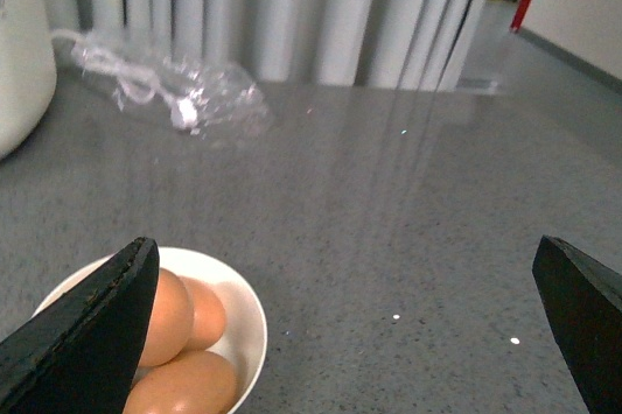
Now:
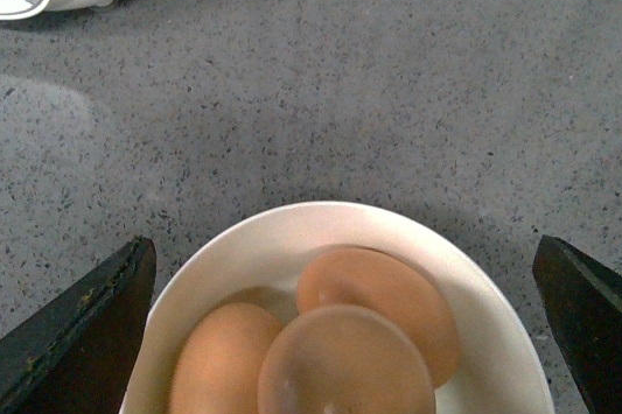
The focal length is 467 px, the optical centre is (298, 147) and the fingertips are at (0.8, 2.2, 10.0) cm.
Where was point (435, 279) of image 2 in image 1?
[210, 282]
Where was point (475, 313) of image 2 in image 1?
[233, 299]
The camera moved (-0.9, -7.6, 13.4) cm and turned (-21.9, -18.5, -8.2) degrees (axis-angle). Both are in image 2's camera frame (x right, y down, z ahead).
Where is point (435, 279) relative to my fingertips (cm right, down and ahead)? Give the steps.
In image 1: (210, 282)
Lens distortion: small
Corrected for the turn = (210, 282) rotated by (21.9, 18.5, 8.2) degrees = (359, 96)
Parallax in y = 96 - 279 = -183 px
Pixels from centre = 96 - 147 = -51 px
Depth = (focal length * move down - pixels from centre * move ahead) / parallax = (467 * (-7.6) - (-51) * 13.4) / (-183) = (-3549.2 - (-683.4)) / (-183) = -2865.8 / (-183) = 15.7 cm
Right of the camera = (x - centre x) * depth / focal length = (435 - 298) * 15.7 / 467 = 4.6 cm
Down from the camera = (y - centre y) * depth / focal length = (279 - 147) * 15.7 / 467 = 4.4 cm
Offset = (right, down, depth) - fingertips = (4.6, 4.4, 15.7) - (0.8, 2.2, 10.0) = (3.8, 2.2, 5.7) cm
If I closed now, would that point be between the fingertips? no
